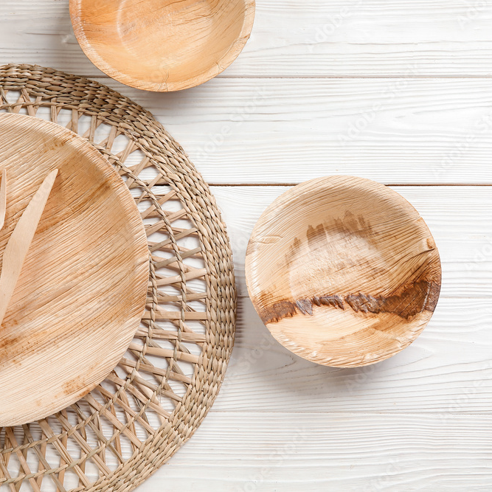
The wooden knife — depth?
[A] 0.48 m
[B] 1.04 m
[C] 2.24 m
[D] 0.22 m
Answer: A
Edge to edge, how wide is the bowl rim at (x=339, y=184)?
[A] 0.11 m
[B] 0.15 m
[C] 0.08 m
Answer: B
